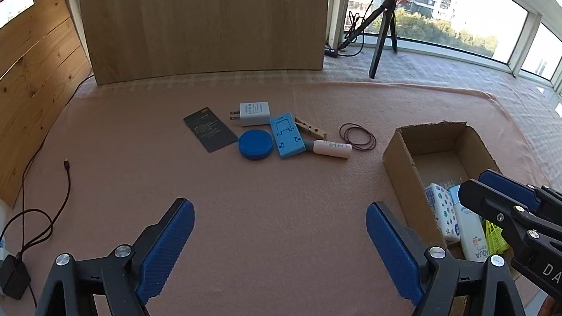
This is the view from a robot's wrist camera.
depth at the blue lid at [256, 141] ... 34.5 cm.
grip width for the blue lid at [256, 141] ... 5.0 cm.
